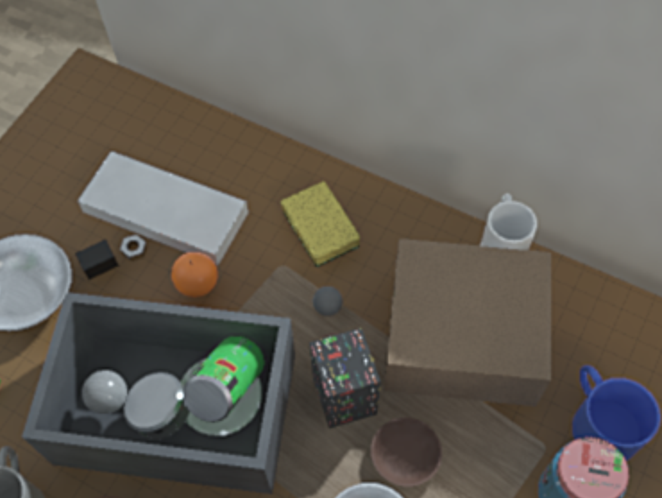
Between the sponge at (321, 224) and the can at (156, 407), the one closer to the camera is the can.
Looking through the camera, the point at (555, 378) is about 1.2 m away.
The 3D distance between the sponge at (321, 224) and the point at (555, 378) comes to 0.4 m.
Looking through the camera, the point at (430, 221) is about 1.3 m away.
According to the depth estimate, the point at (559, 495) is 1.0 m from the camera.
